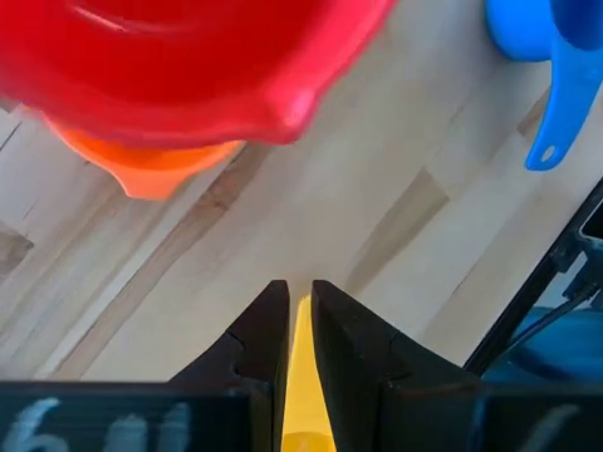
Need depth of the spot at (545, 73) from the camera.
approximately 11.4 inches

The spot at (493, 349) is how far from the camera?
approximately 12.4 inches

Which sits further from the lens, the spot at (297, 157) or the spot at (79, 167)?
the spot at (297, 157)

